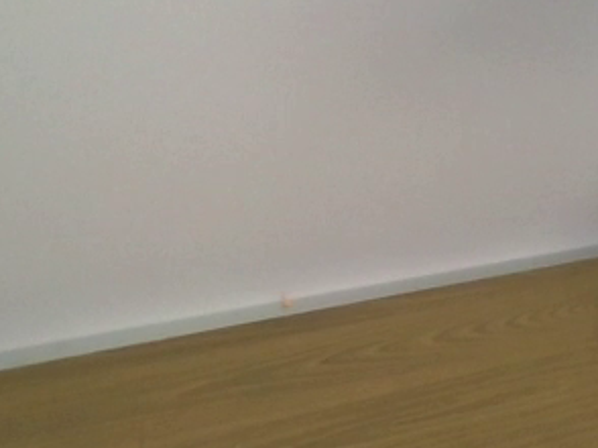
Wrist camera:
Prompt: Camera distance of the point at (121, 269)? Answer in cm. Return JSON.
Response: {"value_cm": 58.1}

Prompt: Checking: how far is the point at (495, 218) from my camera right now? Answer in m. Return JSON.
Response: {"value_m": 0.694}

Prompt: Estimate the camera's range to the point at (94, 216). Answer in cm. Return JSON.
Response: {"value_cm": 55.3}

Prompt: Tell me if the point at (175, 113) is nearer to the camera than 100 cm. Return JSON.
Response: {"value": true}

